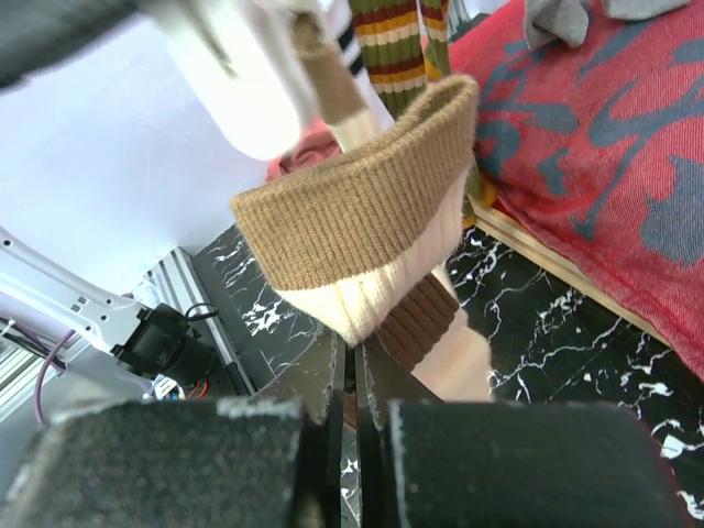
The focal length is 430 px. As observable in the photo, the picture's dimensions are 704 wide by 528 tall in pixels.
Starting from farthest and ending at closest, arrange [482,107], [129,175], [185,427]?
[129,175] → [482,107] → [185,427]

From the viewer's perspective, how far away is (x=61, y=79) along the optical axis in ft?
2.01

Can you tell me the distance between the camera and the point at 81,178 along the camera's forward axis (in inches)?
27.35

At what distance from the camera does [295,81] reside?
0.08 meters

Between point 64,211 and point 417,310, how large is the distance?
2.520ft

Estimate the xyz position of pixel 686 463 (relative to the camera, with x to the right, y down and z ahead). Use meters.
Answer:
(0.024, 0.014, 0.031)

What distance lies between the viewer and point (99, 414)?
34 millimetres

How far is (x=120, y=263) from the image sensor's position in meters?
0.80

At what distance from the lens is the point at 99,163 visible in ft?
2.28

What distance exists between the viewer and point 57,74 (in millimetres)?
607

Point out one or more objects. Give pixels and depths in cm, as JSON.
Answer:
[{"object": "red cloth", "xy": [595, 143], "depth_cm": 36.6}, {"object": "sock", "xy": [364, 237], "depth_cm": 9.8}]

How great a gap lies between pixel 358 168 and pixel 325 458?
0.185ft

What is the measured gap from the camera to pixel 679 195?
307mm

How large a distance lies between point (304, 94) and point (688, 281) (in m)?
0.35

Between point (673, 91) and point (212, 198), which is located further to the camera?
point (212, 198)

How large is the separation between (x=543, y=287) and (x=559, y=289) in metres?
0.02

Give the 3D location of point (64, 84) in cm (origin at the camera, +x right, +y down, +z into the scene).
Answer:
(-42.4, -26.8, 61.7)

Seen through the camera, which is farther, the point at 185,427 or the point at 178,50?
the point at 178,50
